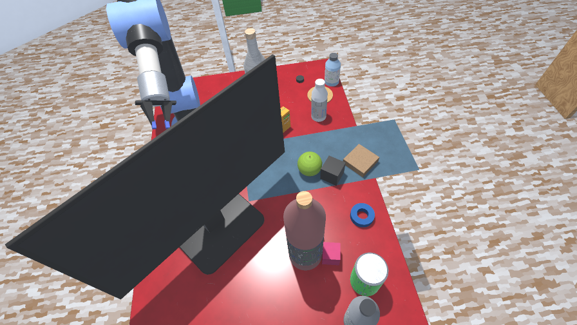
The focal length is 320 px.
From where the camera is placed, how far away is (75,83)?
2.430 metres

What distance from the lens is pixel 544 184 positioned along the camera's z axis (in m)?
1.756

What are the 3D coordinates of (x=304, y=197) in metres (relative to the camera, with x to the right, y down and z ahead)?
(0.030, 0.066, 0.603)

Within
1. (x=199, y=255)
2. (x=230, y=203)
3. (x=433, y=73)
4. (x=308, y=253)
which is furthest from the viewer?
(x=433, y=73)

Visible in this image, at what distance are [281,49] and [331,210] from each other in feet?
6.271

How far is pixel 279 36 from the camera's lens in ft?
8.640

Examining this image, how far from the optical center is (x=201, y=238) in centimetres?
88.8

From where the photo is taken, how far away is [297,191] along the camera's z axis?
3.173ft

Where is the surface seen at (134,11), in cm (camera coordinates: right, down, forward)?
(-33.8, -33.1, 70.7)

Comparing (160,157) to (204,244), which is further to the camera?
(204,244)

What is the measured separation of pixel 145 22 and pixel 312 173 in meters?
0.570

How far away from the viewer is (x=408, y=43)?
2.497m

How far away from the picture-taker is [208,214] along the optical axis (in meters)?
0.815

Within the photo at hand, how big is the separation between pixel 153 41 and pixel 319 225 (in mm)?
545

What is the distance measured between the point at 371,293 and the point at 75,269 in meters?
0.616

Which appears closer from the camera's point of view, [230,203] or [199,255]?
[199,255]

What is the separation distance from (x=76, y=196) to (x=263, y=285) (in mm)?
489

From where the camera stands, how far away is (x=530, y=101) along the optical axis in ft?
6.881

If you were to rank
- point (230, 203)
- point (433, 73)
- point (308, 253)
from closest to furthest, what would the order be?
point (308, 253)
point (230, 203)
point (433, 73)

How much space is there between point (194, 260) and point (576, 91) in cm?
230.3

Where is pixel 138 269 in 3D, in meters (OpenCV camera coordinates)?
(-0.336, 0.240, 0.721)

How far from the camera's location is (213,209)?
822 millimetres
